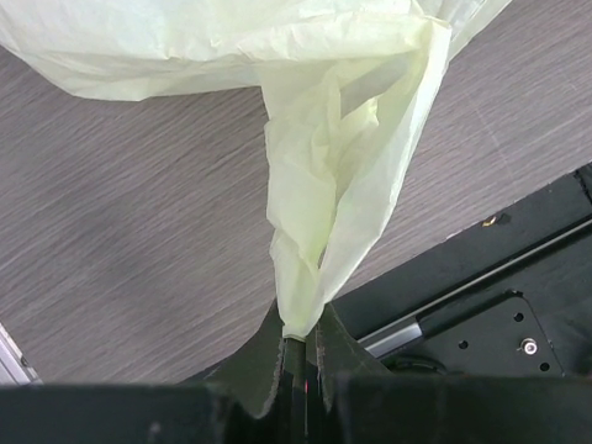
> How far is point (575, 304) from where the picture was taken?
Close to 310mm.
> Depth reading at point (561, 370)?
That's 317mm.
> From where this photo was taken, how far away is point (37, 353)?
355mm or so.
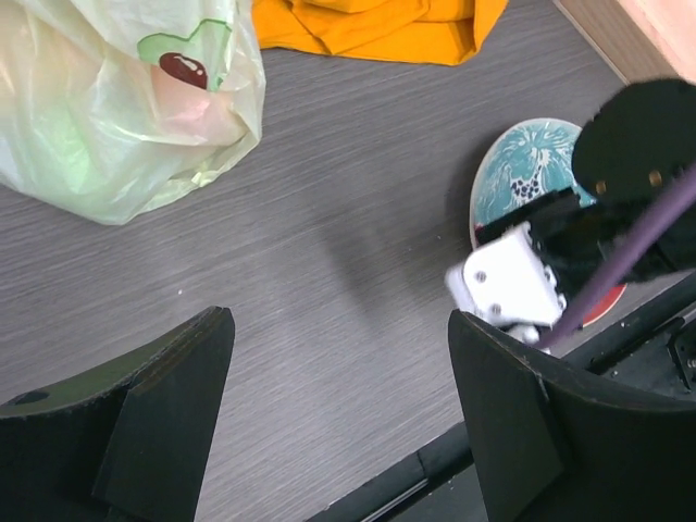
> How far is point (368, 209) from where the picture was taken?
Close to 389mm.
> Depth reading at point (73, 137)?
That's 242mm.
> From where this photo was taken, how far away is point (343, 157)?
384mm or so.
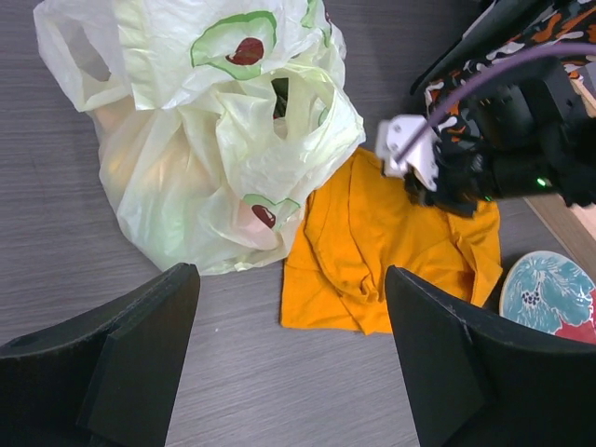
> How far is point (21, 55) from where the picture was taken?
Close to 398mm.
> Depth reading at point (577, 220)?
That's 553mm.
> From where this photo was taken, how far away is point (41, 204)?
368mm or so.
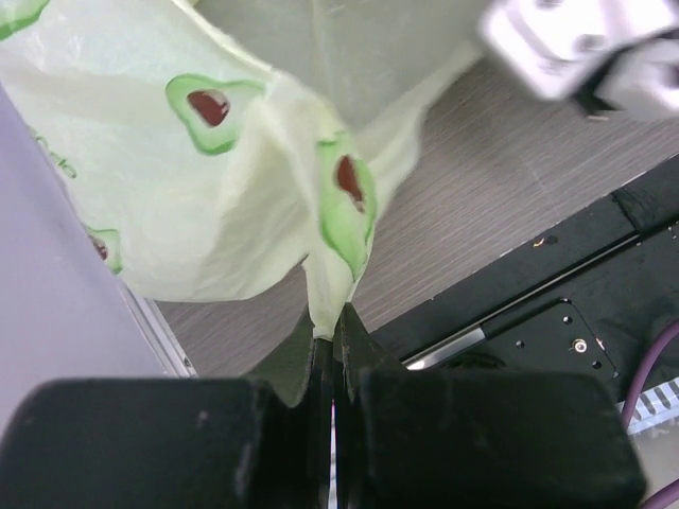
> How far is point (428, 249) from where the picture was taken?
Close to 348mm.
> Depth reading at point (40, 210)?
That's 463mm.
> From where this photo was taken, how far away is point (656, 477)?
317mm or so.
